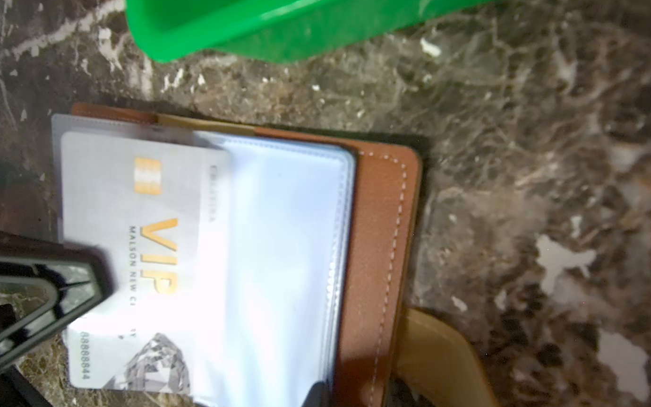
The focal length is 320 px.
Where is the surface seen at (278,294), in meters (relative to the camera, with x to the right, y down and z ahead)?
(-0.014, 0.027, 0.101)

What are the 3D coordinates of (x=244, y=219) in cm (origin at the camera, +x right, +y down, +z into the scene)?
(-2.6, 0.5, 10.5)

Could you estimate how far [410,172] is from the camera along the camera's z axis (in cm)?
8.1

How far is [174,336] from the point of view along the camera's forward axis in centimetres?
12.2

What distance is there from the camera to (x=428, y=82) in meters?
0.082

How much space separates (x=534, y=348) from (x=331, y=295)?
2.12 inches

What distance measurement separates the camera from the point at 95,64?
15.9cm

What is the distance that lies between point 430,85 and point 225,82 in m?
0.073

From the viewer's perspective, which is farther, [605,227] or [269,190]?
[269,190]

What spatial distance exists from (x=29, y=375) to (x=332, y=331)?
0.828 feet

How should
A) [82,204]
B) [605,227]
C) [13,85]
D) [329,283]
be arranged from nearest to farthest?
[605,227], [329,283], [82,204], [13,85]

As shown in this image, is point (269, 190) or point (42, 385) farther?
point (42, 385)

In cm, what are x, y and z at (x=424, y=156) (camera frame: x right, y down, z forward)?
(2.7, -1.2, 8.4)

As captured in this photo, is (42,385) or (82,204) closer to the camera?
(82,204)

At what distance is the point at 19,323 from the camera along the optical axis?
0.361ft

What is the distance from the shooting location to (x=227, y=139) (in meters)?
0.107

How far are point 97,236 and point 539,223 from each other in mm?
138

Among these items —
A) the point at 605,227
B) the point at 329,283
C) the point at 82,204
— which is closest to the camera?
the point at 605,227

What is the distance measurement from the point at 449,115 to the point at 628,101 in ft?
0.119

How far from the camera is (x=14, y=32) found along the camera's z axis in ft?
0.639

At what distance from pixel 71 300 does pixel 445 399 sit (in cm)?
12.3

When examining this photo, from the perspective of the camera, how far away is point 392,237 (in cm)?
8.4

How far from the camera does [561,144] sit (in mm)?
68
